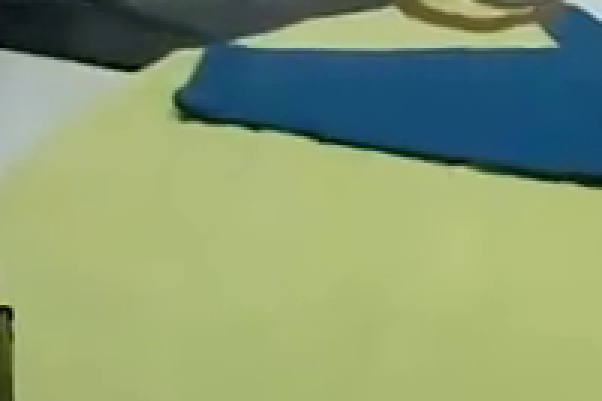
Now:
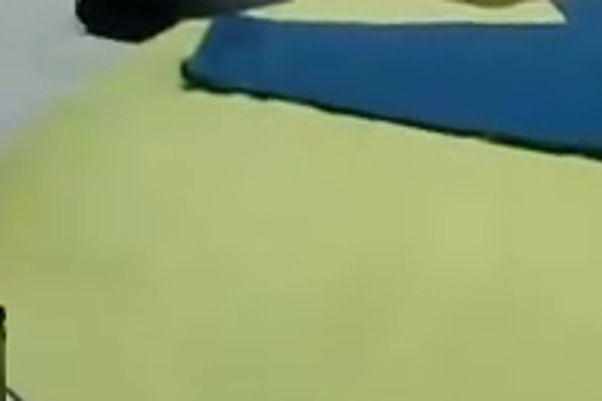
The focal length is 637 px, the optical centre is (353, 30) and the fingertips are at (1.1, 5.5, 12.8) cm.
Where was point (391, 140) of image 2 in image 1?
[382, 168]
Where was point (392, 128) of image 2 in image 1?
[383, 156]
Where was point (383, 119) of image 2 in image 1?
[374, 148]
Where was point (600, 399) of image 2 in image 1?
out of view
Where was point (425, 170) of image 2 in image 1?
[416, 197]
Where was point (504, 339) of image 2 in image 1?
[494, 364]
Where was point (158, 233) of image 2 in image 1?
[154, 262]
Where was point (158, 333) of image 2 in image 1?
[155, 361]
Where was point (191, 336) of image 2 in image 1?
[188, 363]
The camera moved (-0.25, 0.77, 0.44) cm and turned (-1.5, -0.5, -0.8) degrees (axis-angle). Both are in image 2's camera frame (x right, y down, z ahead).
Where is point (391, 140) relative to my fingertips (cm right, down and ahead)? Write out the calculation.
Match in image 1: (382, 168)
Lens distortion: too large to triangulate
Depth by eye ~ 33.2 cm
Right of the camera = (x - centre x) * depth / focal length = (391 - 353) * 33.2 / 637 = 2.0 cm
Down from the camera = (y - centre y) * depth / focal length = (140 - 30) * 33.2 / 637 = 5.7 cm
Offset = (right, down, depth) - fingertips = (2.0, 5.7, 33.2) - (1.1, 5.5, 12.8) = (0.9, 0.2, 20.4) cm
Would closing now pinch that exact spot? no
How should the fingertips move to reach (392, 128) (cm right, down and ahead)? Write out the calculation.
Match in image 1: (383, 156)
Lens distortion: too large to triangulate
Depth by eye ~ 34.0 cm
Right of the camera = (x - centre x) * depth / focal length = (392 - 353) * 34.0 / 637 = 2.1 cm
Down from the camera = (y - centre y) * depth / focal length = (128 - 30) * 34.0 / 637 = 5.2 cm
Offset = (right, down, depth) - fingertips = (2.1, 5.2, 34.0) - (1.1, 5.5, 12.8) = (1.0, -0.3, 21.2) cm
Would closing now pinch that exact spot? no
